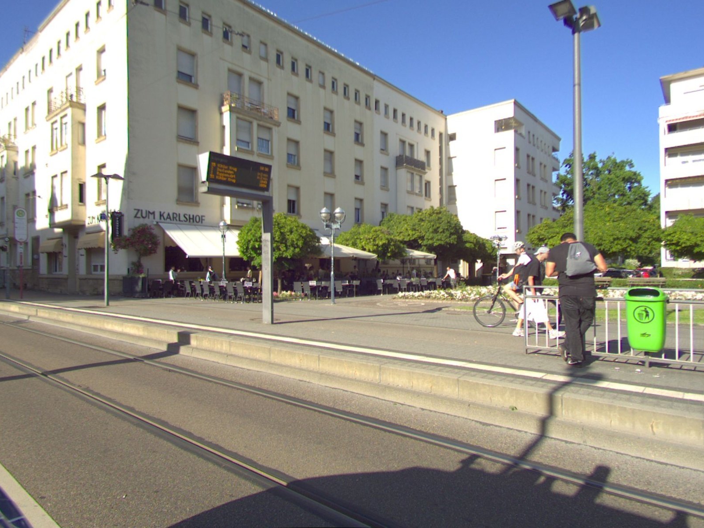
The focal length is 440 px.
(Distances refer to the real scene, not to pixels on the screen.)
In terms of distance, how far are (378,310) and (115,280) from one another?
15.2 metres

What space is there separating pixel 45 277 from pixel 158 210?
13.1 metres

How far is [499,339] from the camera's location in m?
7.93

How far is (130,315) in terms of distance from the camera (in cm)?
1171

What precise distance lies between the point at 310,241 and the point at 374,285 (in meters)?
5.64

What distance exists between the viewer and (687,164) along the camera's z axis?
3950 centimetres

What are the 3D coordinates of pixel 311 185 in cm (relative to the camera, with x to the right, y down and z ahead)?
(-305, -574, 3308)

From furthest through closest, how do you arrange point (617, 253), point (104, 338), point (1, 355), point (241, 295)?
1. point (617, 253)
2. point (241, 295)
3. point (104, 338)
4. point (1, 355)

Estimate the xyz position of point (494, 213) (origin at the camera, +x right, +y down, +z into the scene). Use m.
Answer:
(15.03, -5.25, 47.38)

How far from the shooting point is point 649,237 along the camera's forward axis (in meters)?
29.7

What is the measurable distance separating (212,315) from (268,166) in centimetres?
495

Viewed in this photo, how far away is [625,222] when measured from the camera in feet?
97.4

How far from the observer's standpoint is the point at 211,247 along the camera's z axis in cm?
2336

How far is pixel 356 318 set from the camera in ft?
39.0

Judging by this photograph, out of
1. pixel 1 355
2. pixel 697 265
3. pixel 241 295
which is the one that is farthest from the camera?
pixel 697 265

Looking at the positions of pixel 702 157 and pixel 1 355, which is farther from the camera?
pixel 702 157

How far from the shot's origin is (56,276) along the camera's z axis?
93.0 feet

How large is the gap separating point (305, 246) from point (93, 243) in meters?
12.0

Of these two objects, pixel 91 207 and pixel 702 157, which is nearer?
pixel 91 207

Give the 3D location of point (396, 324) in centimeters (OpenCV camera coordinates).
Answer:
(104, 140, 1051)

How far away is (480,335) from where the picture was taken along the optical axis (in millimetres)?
8454

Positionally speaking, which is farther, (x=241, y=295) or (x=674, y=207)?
(x=674, y=207)

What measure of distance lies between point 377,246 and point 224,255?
9877mm
